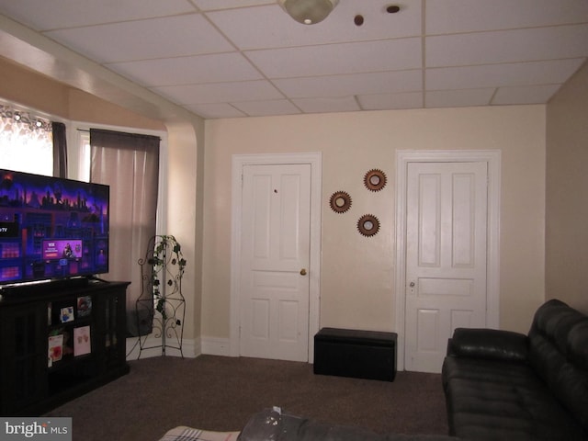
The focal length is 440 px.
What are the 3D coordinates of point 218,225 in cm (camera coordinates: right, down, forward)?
(-84, 6, 491)

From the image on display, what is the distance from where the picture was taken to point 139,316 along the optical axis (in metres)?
4.67

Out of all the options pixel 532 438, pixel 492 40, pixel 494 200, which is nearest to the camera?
pixel 532 438

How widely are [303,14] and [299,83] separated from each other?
141 centimetres

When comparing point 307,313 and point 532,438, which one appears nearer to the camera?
point 532,438

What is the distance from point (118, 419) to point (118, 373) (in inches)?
34.5

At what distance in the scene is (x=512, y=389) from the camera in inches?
103

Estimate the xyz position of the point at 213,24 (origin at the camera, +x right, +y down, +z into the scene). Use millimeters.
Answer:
(-477, -1163, 2627)

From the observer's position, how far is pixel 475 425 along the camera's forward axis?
2150 millimetres

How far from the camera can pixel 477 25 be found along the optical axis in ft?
8.45

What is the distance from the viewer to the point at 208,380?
13.2ft

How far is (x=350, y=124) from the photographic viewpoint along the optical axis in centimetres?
454

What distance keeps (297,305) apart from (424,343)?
4.34ft

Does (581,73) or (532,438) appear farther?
(581,73)

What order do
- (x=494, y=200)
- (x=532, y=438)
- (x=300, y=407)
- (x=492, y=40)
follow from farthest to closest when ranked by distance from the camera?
(x=494, y=200)
(x=300, y=407)
(x=492, y=40)
(x=532, y=438)

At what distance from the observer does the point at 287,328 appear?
15.4ft

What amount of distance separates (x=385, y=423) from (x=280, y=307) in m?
1.78

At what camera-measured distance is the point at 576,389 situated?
2.23 m

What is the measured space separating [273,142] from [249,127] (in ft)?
1.07

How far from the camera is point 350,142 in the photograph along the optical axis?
4.54 meters

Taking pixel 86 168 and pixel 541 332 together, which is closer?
pixel 541 332

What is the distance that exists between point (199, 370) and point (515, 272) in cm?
315

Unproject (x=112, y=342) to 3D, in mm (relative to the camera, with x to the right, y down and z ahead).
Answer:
(-1636, 1097, 3994)
